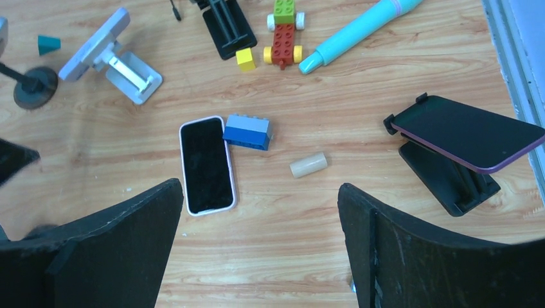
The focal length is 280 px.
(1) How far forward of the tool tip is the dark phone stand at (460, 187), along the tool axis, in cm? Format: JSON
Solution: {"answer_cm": 11.1}
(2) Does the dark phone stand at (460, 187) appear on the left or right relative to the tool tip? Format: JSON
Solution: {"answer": "right"}
